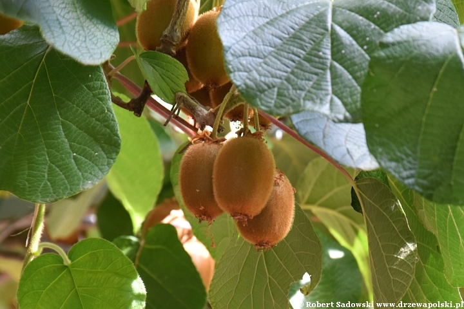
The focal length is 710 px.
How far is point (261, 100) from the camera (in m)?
0.441
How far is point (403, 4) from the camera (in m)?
0.470
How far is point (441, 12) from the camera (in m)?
0.540
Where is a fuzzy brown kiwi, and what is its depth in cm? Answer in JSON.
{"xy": [243, 176], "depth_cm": 51.7}
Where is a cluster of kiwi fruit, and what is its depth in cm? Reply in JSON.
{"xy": [238, 187], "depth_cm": 51.3}
